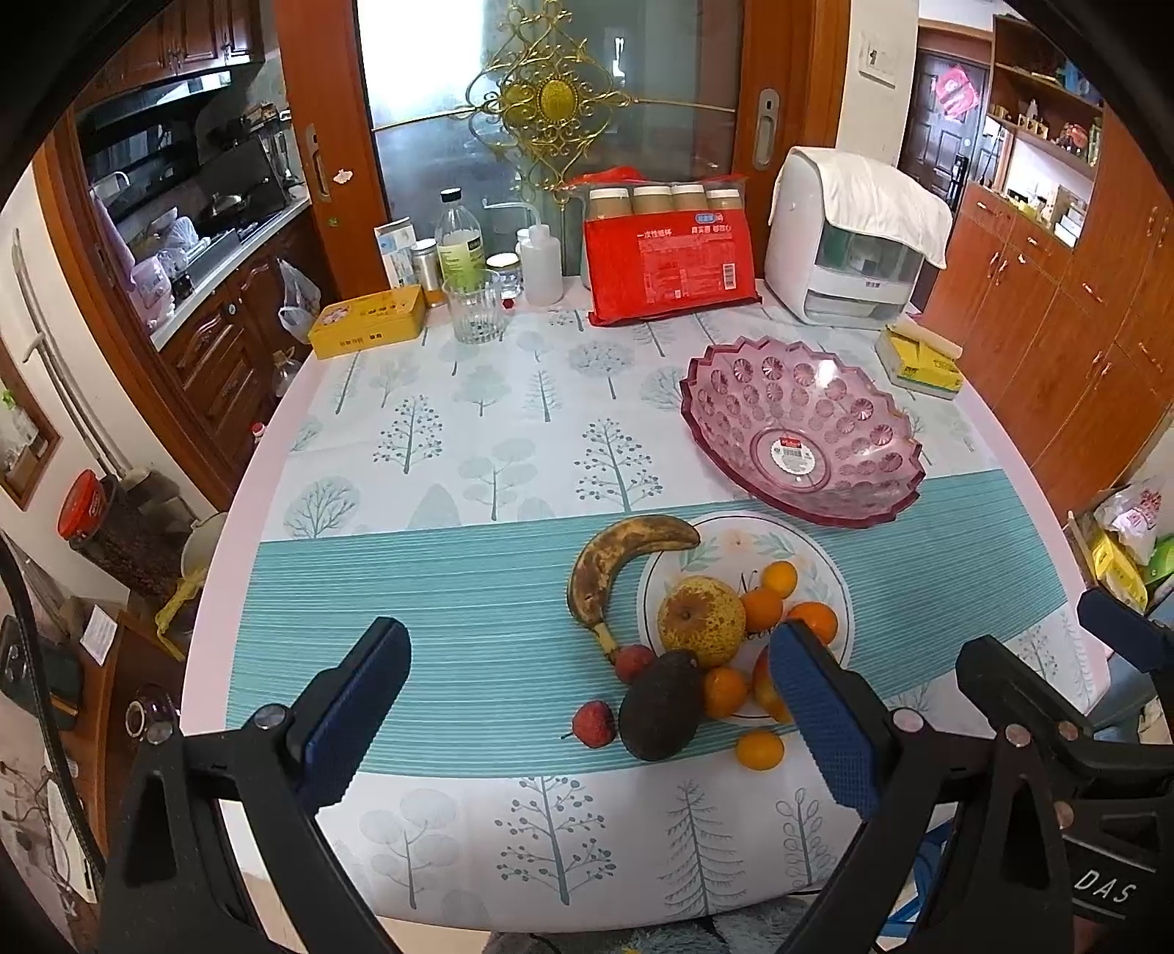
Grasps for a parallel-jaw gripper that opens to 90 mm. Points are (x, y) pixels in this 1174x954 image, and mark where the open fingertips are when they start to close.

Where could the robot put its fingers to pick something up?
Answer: [[628, 677], [744, 713]]

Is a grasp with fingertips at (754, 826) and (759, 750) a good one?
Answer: No

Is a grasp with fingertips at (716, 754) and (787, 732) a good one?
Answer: Yes

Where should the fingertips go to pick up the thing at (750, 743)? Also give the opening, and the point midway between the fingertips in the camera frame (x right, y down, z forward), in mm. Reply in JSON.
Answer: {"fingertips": [[748, 719], [762, 784]], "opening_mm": 54, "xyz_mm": [129, 192, 285]}

